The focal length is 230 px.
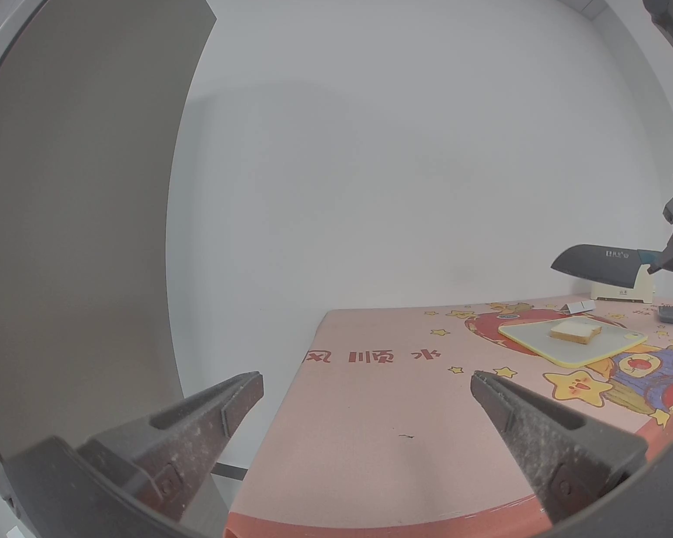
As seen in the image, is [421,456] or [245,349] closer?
[421,456]

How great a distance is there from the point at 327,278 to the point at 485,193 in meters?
0.573

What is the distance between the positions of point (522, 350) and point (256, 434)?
83.6cm

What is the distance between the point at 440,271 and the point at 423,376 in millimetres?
455

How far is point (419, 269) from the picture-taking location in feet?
2.102

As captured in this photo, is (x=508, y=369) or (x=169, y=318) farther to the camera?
(x=169, y=318)

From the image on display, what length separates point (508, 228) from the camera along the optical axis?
61.5 cm

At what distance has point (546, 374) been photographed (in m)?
0.194

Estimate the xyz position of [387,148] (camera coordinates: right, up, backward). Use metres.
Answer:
(0.152, 0.374, -0.638)

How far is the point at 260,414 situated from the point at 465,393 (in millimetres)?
722

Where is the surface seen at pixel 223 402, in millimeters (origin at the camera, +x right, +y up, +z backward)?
(-42, -49, -73)

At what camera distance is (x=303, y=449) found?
0.151 metres

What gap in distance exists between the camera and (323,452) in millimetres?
146

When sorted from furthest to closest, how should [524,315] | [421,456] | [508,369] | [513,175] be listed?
1. [513,175]
2. [524,315]
3. [508,369]
4. [421,456]

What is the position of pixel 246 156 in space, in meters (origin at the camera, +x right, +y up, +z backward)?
(-0.295, 0.357, -0.667)

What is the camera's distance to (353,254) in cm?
65.4

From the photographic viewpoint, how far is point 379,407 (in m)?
0.201

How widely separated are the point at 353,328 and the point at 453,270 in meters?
0.378

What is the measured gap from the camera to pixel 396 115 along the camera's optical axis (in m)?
0.631

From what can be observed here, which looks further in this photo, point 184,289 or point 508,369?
point 184,289

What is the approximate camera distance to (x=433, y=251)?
0.637 meters

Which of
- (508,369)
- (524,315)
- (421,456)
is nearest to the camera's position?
(421,456)

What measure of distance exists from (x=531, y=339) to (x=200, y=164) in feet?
3.277
